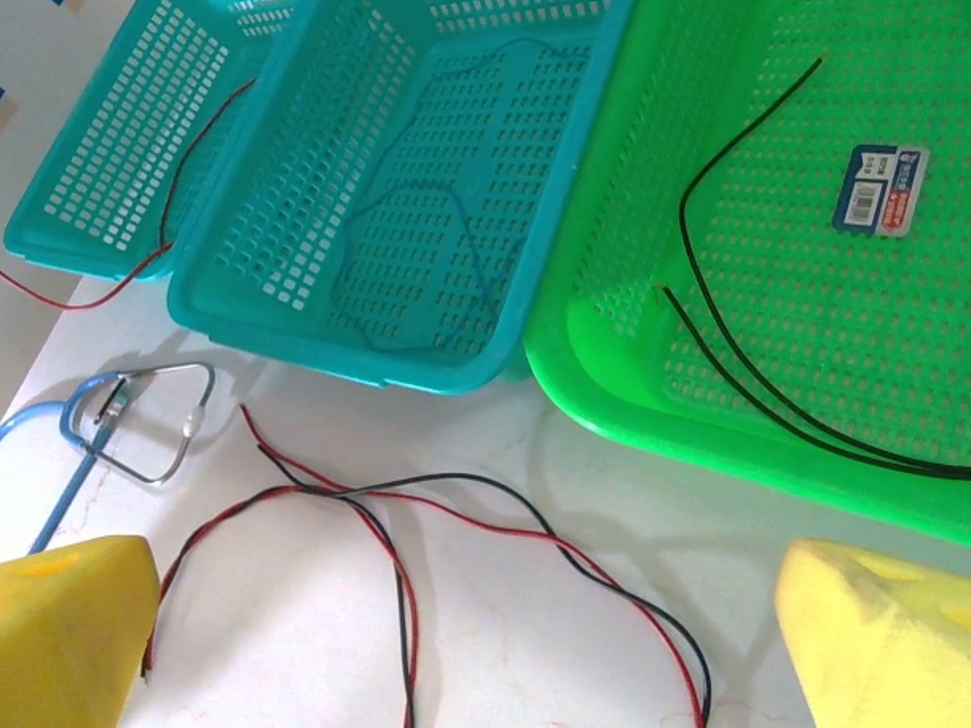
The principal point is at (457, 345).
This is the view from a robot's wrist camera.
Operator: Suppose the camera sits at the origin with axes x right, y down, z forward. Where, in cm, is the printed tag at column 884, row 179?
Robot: (22.8, -8.9, 33.1)
